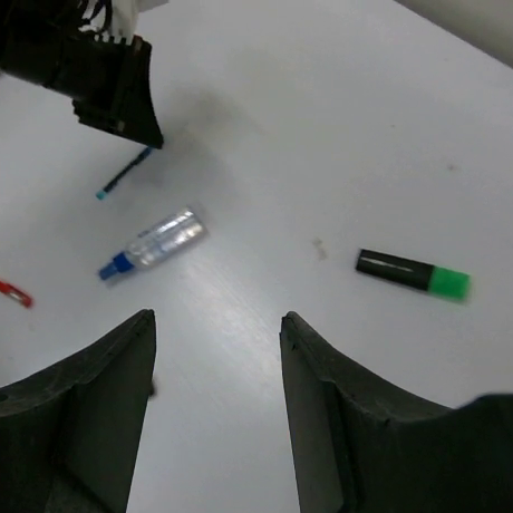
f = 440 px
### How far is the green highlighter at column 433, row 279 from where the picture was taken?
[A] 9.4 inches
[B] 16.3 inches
B

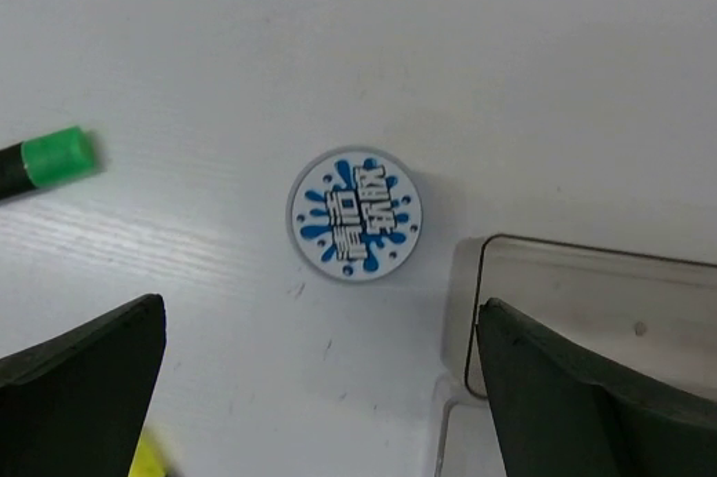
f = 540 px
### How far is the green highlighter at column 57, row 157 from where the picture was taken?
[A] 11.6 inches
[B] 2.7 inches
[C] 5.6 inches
A

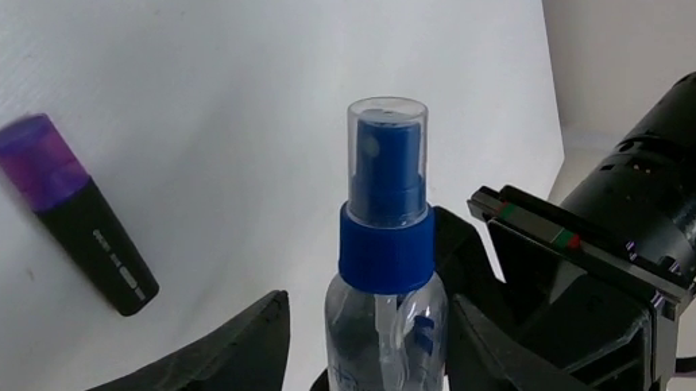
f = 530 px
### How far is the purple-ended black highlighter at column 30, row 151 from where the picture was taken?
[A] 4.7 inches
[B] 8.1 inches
B

